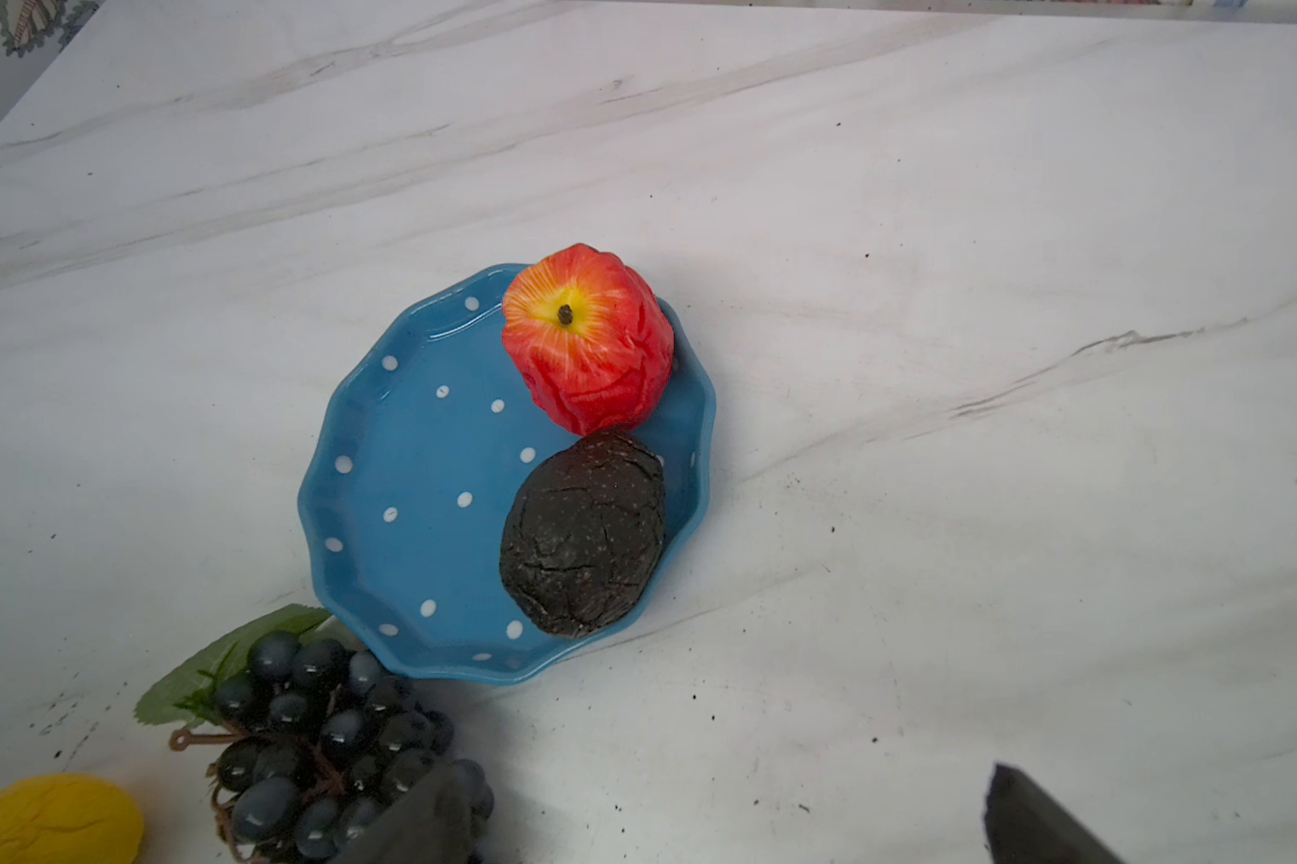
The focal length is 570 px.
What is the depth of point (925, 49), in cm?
35.4
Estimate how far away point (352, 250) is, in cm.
35.1
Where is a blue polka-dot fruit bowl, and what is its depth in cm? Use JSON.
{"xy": [439, 434], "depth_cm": 28.6}
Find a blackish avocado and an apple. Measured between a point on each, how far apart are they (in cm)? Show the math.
Blackish avocado: pixel (581, 548), depth: about 19.9 cm
Apple: pixel (586, 328), depth: about 21.8 cm
Gap across the image: about 7.6 cm
Depth gap = 21.8 - 19.9 = 1.9 cm
Straight-line distance = sqrt(gap across the image^2 + depth gap^2) = sqrt(7.6^2 + 1.9^2) = 7.8 cm
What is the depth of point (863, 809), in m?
0.219
